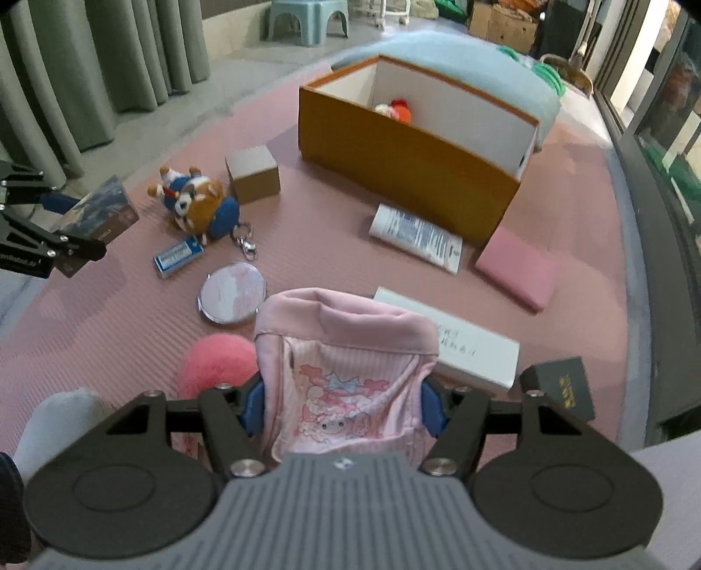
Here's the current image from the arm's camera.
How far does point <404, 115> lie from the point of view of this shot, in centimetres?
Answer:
46.4 centimetres.
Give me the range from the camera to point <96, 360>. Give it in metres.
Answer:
0.250 metres.
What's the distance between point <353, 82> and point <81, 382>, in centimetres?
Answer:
54.4 centimetres.
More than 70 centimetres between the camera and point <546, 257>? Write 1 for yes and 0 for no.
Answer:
0
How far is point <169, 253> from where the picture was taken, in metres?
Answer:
0.319 metres.
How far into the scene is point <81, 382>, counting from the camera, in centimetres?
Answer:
23.5 centimetres.
